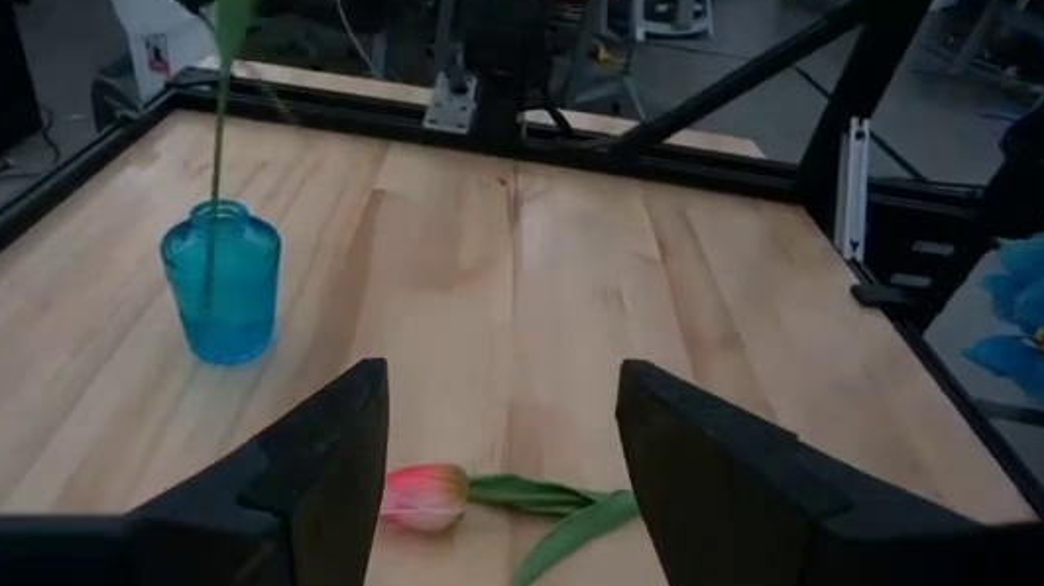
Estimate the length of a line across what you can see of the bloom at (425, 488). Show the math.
Physical size ≈ 3.4 cm
Edges: (419, 530), (430, 464)
Size in pixels = sqrt((430 - 419)^2 + (530 - 464)^2) = 67 px
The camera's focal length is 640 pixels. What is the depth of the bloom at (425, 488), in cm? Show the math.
Depth = focal length * physical size / size in pixels = 640 * 3.4 / 67 = 32.5 cm
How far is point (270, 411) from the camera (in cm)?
38.4
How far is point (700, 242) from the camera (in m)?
0.621
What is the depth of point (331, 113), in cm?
71.8
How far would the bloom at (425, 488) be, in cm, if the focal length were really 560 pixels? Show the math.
Depth = focal length * physical size / size in pixels = 560 * 3.4 / 67 = 28.4 cm
